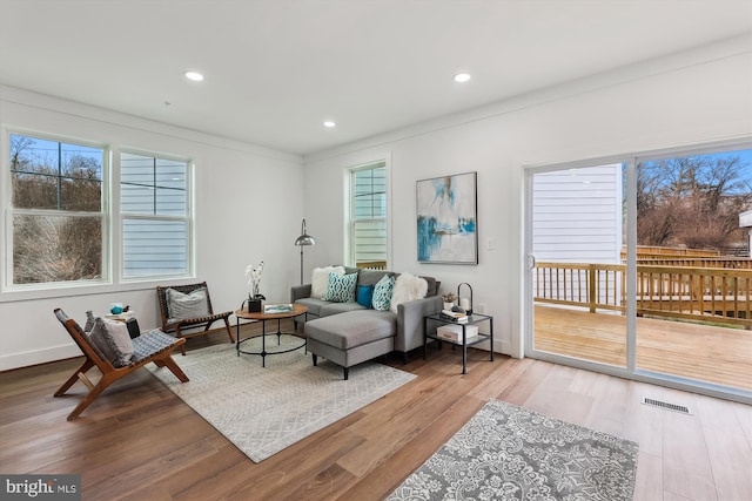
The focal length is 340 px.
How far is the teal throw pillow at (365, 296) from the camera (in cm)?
416.8
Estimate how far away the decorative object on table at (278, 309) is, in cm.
372.1
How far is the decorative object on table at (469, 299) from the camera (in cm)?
367.9
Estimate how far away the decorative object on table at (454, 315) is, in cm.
339.7
